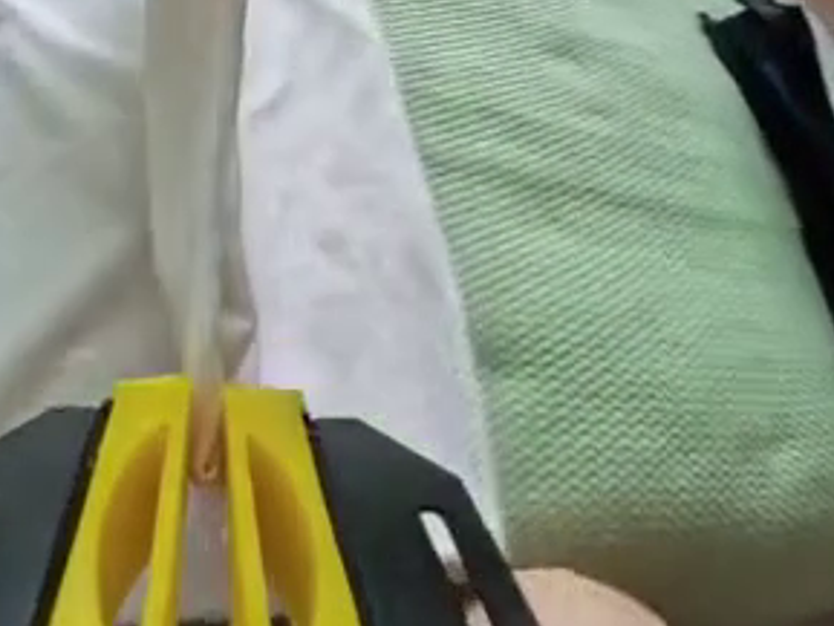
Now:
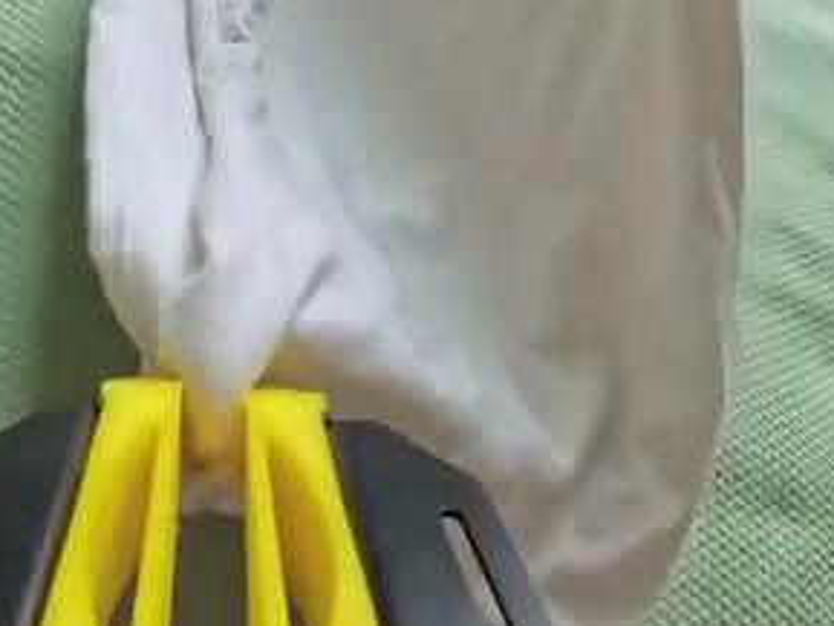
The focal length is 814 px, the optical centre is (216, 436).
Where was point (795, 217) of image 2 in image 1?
[499, 98]
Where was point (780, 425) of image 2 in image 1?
[484, 286]
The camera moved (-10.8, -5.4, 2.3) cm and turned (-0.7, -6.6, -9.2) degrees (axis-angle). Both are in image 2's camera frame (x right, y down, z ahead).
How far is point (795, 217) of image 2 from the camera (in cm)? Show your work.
Same point in image 1: (499, 98)
Lens distortion: too large to triangulate
Depth by eye: about 46.2 cm
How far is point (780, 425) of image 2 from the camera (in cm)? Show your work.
Same point in image 1: (484, 286)
Lens distortion: too large to triangulate
Depth by eye: about 39.5 cm
